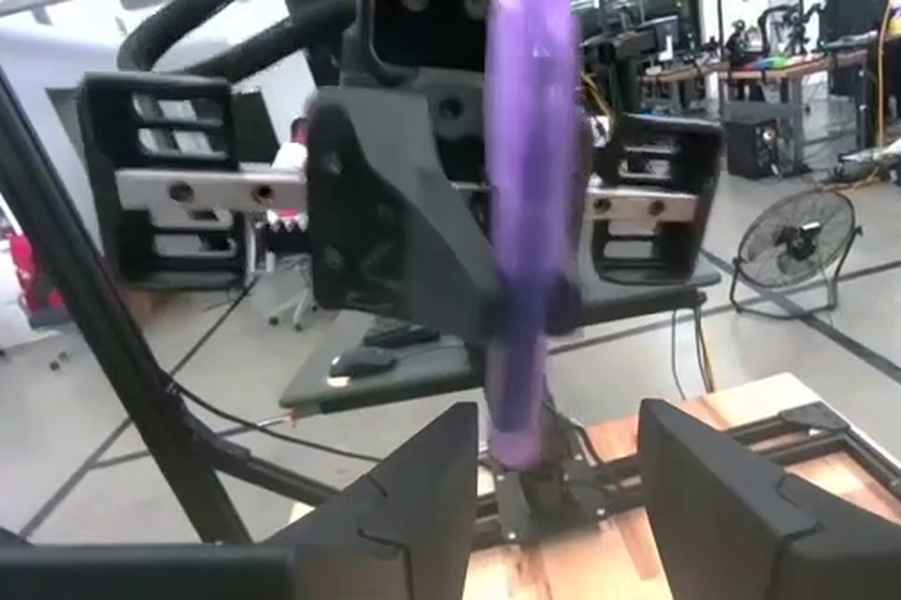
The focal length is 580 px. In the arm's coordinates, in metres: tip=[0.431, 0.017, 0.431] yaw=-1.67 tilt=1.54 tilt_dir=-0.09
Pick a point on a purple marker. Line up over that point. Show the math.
Purple marker: pixel (528, 268)
Spot straight below the gripper: (563, 423)
Error right in the picture ≈ -0.001 m
Error up in the picture ≈ 0.006 m
Picture right, in the arm's axes = (cos(yaw), sin(yaw)) = (cos(-1.67), sin(-1.67)) = (-0.099, -0.995)
Picture up, in the arm's axes = (-sin(yaw), cos(yaw)) = (0.995, -0.099)
Move = error right × picture right + error up × picture up = -0.001 × (-0.099, -0.995) + 0.006 × (0.995, -0.099) = (0.006, 0.000) m
Goal = tip + move = (0.431, 0.017) + (0.006, 0.000) = (0.437, 0.017) m
Distance to move = √(0.006² + 0.000²) = 0.006 m
Lined up before moving (within 0.02 m)? 0.006 < 0.02, so yes
